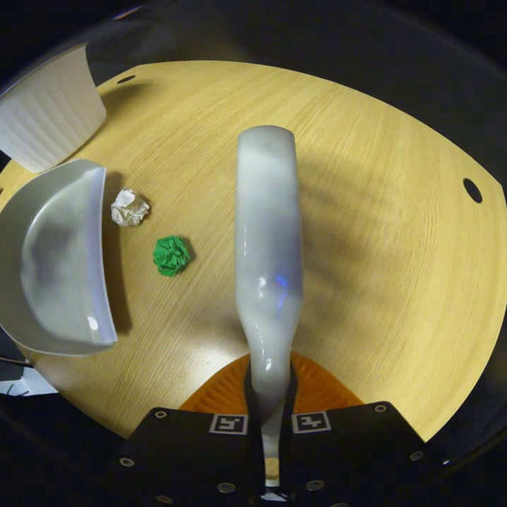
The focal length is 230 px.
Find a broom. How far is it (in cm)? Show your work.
Position in the image: (267, 232)
Edges: (236, 305), (301, 305)
Span in pixels = 301 - 236 = 65 px
Actual span: about 3.0 cm
Distance from the camera = focal length * actual span / span in pixels = 230 * 3.0 / 65 = 10.6 cm
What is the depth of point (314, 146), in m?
0.22
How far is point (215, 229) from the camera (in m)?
0.20
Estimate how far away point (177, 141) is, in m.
0.21
